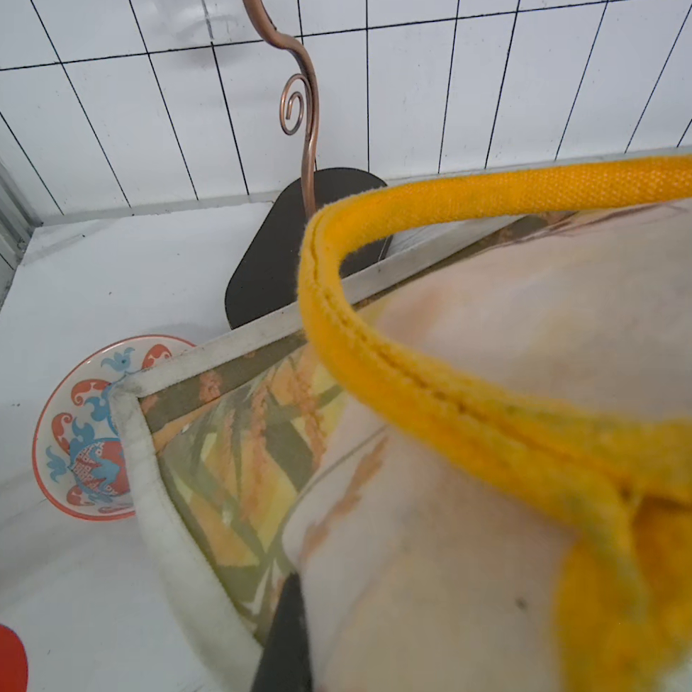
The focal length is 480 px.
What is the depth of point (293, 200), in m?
0.455
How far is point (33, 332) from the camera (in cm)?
41.5
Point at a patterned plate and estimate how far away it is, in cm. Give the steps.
Location: (79, 456)
Opposite edges: (69, 513), (131, 337)
Size in the image = √((131 − 69)² + (513 − 337)²) = 187 px
Physical size ≈ 11.4 cm
Distance from the camera = focal length × physical size ÷ size in the image = 480 × 11.4 ÷ 187 = 29.3 cm
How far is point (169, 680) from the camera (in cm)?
26.5
